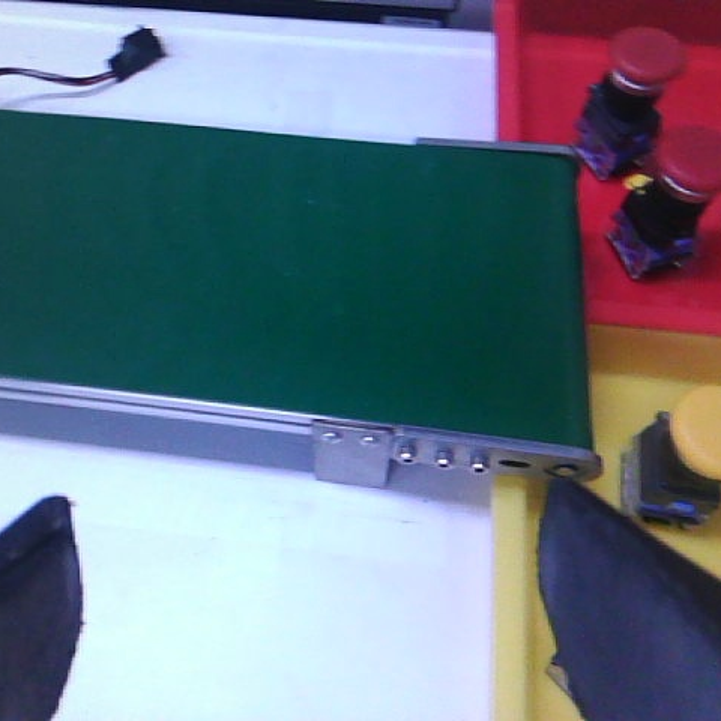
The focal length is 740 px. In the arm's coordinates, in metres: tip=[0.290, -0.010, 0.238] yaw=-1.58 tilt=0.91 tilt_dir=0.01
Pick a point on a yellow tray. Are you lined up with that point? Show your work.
Yellow tray: pixel (624, 353)
Where the gripper would land if lowered straight down: (335, 704)
Gap right in the picture ≈ 0.148 m
Gap up in the picture ≈ 0.151 m
Picture right, in the arm's axes = (cos(yaw), sin(yaw)) = (cos(-1.58), sin(-1.58)) = (-0.009, -1.000)
Picture up, in the arm's axes = (-sin(yaw), cos(yaw)) = (1.000, -0.009)
Move = gap right · picture right + gap up · picture up = 0.148 · (-0.009, -1.000) + 0.151 · (1.000, -0.009) = (0.150, -0.149) m
Target = tip + move = (0.290, -0.010) + (0.150, -0.149) = (0.440, -0.159) m
Length of the move = √(0.150² + (-0.149)²) = 0.211 m
Lined up (within 0.02 m)? 0.211 ≥ 0.02, so no
